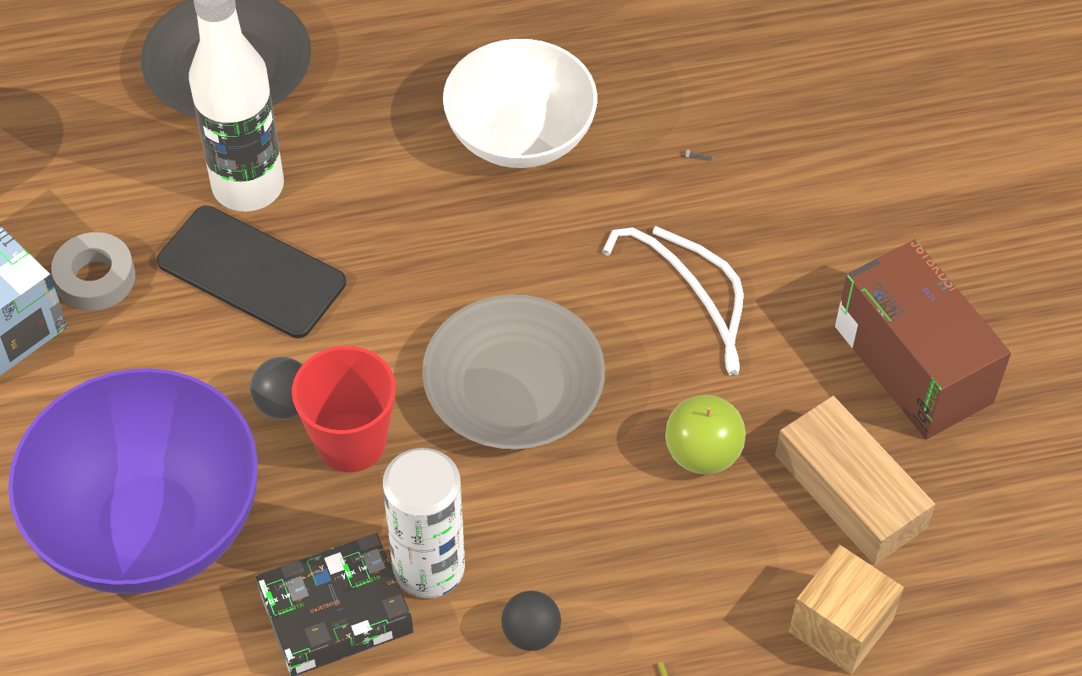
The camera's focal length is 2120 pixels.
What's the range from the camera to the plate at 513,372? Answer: 5.4 feet.
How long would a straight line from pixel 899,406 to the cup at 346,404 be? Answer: 1.4 feet.
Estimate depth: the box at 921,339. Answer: 5.2 feet.
